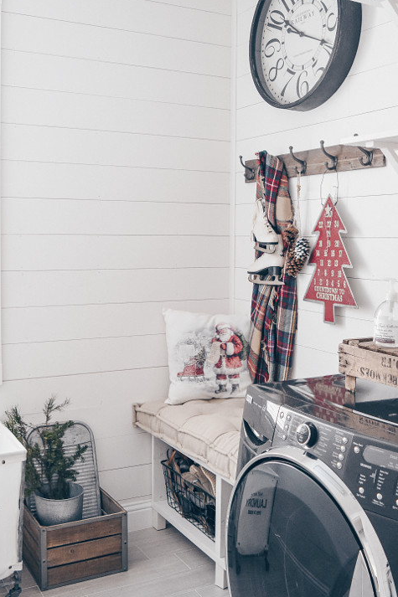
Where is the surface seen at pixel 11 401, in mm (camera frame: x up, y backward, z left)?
(-401, -2642, 732)

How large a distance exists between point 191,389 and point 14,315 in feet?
2.55

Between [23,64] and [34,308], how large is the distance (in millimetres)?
949

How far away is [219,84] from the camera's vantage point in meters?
2.99

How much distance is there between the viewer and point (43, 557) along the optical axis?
7.94ft

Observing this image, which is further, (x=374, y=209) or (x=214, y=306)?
(x=214, y=306)

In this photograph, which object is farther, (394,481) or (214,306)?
(214,306)

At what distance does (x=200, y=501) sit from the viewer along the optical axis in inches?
104

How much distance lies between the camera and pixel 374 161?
7.26ft

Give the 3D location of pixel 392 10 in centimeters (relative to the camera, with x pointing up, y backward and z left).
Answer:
(80, -186, -54)

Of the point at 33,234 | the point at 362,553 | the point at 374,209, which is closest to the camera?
the point at 362,553

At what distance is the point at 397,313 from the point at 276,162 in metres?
1.14

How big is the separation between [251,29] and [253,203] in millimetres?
707

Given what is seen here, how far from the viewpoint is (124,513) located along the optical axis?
2522 mm

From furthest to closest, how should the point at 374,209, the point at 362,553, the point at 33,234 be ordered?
the point at 33,234, the point at 374,209, the point at 362,553

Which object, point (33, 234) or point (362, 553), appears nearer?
point (362, 553)

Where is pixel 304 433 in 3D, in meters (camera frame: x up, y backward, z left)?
(-0.29, -1.49, -0.23)

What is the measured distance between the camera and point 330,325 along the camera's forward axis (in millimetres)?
2467

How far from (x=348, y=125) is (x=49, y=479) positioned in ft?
5.60

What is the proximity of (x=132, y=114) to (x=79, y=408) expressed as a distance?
1.24m

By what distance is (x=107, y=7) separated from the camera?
8.89ft

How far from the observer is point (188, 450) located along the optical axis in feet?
8.23

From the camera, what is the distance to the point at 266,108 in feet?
9.16
